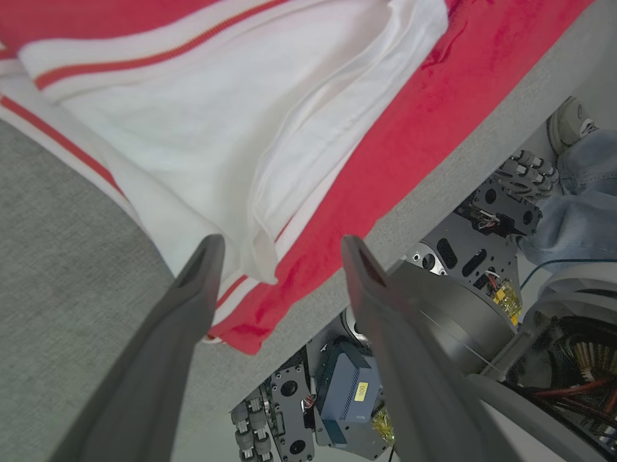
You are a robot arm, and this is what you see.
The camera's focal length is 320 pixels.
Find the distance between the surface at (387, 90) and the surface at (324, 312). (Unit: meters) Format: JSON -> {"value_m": 0.133}
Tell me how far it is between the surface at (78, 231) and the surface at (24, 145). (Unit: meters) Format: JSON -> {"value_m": 0.039}
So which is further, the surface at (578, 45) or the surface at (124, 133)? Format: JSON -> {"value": "surface at (578, 45)"}
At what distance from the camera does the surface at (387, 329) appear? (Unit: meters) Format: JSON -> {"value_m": 0.074}
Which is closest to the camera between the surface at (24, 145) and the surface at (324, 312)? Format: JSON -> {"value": "surface at (24, 145)"}
